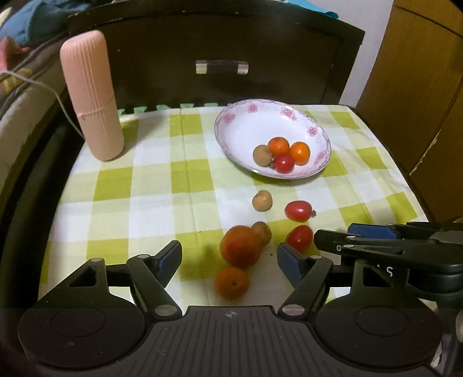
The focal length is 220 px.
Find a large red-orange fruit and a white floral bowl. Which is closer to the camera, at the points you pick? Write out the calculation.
Large red-orange fruit: pixel (240, 246), depth ≈ 20.1 cm
White floral bowl: pixel (240, 132), depth ≈ 33.9 cm
Depths: 20.1 < 33.9
Answer: large red-orange fruit
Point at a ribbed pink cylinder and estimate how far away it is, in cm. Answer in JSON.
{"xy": [91, 96], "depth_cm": 19.5}
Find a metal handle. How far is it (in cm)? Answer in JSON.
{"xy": [221, 68], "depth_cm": 32.1}
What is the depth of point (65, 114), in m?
0.25
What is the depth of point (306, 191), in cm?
29.5
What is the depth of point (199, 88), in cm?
36.4
